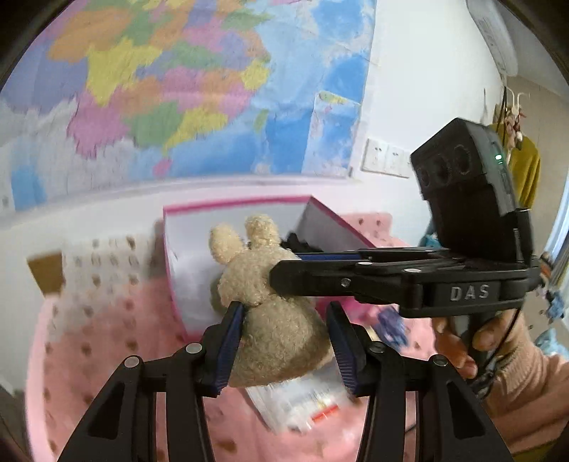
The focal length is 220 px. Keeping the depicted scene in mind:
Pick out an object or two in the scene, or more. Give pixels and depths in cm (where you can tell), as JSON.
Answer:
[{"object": "pink dotted blanket", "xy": [106, 355]}, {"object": "beige plush bunny", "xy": [270, 301], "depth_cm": 11.1}, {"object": "map", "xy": [178, 88], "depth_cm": 24.3}]

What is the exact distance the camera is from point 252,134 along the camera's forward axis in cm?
34.7

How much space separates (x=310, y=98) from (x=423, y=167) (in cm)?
32.1

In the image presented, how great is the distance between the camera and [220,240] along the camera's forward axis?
0.138 m

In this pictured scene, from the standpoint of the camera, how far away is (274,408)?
186 millimetres

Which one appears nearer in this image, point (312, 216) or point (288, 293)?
point (288, 293)

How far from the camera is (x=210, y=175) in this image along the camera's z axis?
0.358 m

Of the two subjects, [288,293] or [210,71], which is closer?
[288,293]

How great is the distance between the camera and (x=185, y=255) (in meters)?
0.381

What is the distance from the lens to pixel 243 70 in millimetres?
271

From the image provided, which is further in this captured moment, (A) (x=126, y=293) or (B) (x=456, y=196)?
(A) (x=126, y=293)

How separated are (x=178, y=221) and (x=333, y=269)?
12.37 inches

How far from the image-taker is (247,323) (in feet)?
0.353

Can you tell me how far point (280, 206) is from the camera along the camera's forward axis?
42.6cm

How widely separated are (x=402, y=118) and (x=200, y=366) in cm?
67.8

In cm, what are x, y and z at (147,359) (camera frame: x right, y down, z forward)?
(-17.6, 14.1, 21.3)

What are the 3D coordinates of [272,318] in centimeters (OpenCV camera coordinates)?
(-0.6, 3.5, 10.5)

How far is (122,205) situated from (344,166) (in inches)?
18.79
